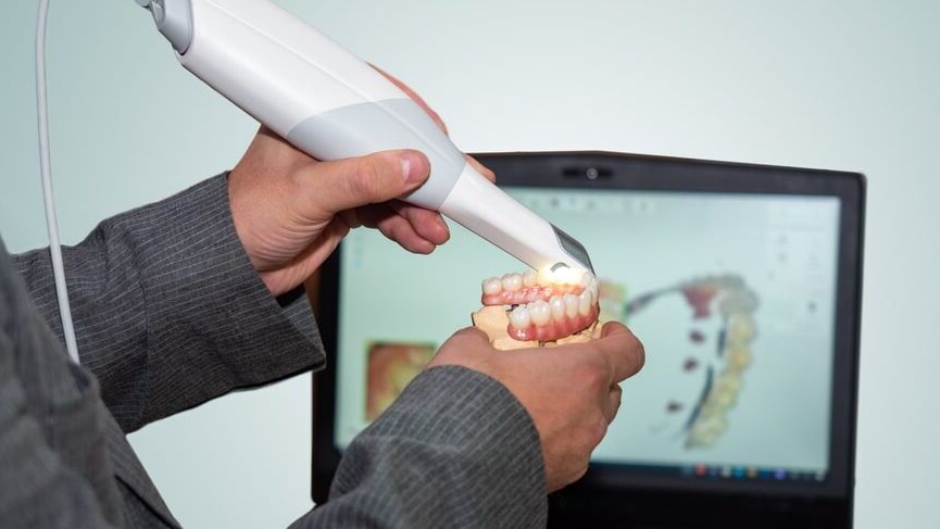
Out of the dental model at (539, 310) and the laptop screen bezel at (690, 183), the one further from the camera is the laptop screen bezel.
The actual distance between the dental model at (539, 310) and the laptop screen bezel at (690, 183) is close to 38.7 cm.
The length of the dental model at (539, 310) is about 6.3 cm.
The depth of the laptop screen at (667, 291) is 118.7 cm.
The length of the laptop screen bezel at (690, 183) is about 37.2 cm.
